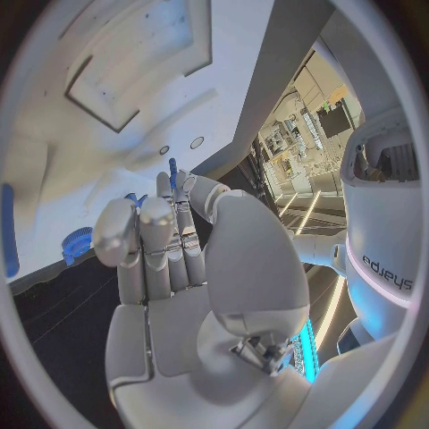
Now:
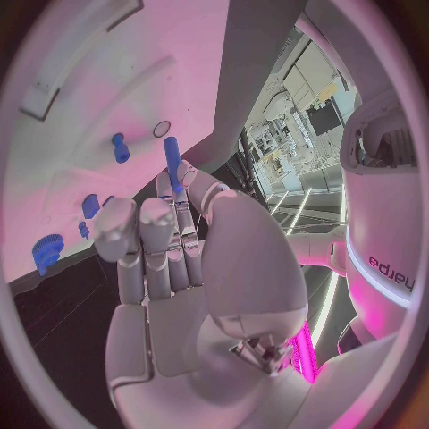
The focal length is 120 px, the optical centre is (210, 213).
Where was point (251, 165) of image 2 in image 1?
[262, 167]
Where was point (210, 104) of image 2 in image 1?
[234, 121]
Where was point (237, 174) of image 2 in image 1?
[248, 176]
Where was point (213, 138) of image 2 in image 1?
[232, 145]
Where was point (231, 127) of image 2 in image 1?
[247, 136]
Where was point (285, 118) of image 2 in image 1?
[295, 119]
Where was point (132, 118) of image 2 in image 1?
[178, 135]
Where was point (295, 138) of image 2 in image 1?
[305, 140]
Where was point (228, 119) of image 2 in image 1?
[246, 130]
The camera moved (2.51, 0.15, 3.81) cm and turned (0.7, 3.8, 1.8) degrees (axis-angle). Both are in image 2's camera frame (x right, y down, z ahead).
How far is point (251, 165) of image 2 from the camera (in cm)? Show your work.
Match in image 1: (262, 167)
Lens distortion: too large to triangulate
Estimated depth ≈ 58.4 cm
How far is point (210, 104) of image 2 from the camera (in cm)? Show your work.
Match in image 1: (234, 121)
Lens distortion: too large to triangulate
Estimated depth ≈ 14.6 cm
